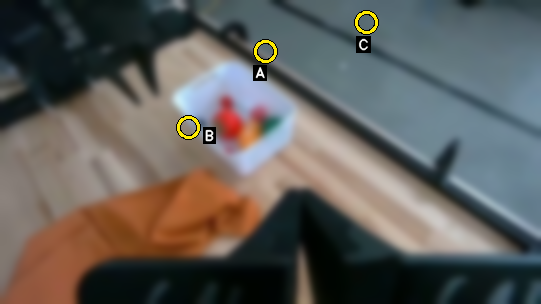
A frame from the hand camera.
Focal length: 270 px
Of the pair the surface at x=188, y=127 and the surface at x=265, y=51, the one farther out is the surface at x=265, y=51.
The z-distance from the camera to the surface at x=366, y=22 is 223 cm.
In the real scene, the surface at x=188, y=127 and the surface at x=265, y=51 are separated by 167 cm, point to point.
